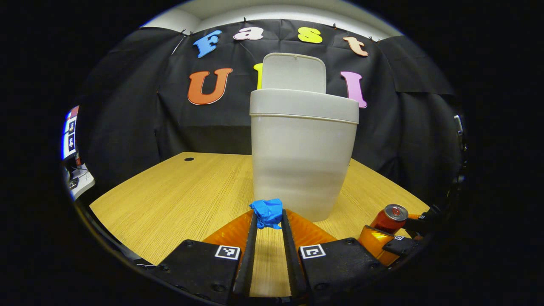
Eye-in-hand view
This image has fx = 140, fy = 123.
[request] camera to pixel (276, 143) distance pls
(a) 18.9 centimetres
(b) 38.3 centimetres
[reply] a
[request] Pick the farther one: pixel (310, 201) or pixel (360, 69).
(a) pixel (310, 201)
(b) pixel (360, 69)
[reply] b
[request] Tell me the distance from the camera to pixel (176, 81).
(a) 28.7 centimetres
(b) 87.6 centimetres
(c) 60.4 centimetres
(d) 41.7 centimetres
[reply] c
